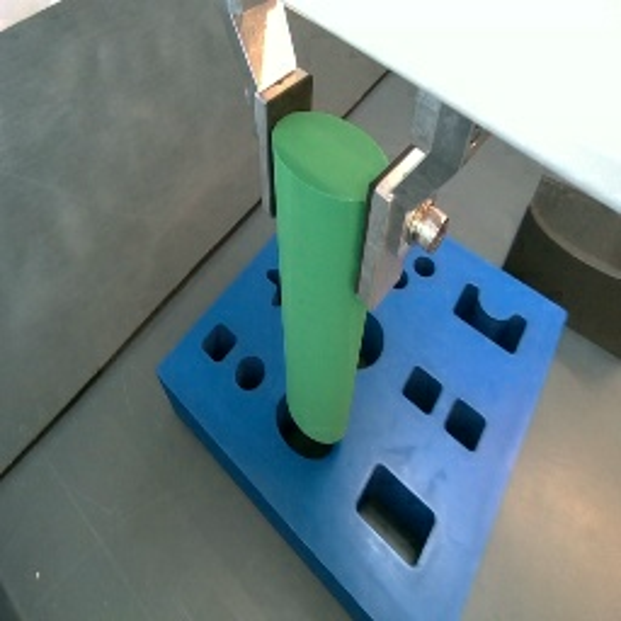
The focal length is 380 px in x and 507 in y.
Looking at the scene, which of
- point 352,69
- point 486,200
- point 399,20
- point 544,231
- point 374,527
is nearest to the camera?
point 399,20

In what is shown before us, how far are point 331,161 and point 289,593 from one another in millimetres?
220

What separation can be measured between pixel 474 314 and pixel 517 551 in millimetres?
135

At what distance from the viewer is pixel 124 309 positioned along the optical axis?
347 millimetres

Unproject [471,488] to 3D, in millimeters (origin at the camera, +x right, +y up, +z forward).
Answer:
(105, -82, 235)

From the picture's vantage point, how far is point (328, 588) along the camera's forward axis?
0.246m

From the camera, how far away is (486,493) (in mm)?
233

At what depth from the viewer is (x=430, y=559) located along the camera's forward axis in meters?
0.217

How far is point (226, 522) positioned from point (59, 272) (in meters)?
0.209

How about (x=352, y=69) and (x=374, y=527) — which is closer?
(x=374, y=527)

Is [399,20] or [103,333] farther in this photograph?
[103,333]

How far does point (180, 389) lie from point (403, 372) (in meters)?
0.161

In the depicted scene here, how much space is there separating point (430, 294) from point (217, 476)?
0.659ft

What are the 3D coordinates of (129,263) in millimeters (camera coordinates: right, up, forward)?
(-160, 35, 350)

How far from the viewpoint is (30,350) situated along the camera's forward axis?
30.4cm

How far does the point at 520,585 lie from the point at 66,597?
308mm

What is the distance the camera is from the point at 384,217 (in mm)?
116

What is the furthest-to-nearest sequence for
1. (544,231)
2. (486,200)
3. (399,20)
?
1. (486,200)
2. (544,231)
3. (399,20)

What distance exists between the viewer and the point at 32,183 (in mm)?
308

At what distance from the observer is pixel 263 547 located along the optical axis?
10.58 inches

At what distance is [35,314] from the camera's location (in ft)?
1.005

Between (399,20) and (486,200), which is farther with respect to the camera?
(486,200)

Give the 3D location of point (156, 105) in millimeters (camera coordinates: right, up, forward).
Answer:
(-143, 151, 367)
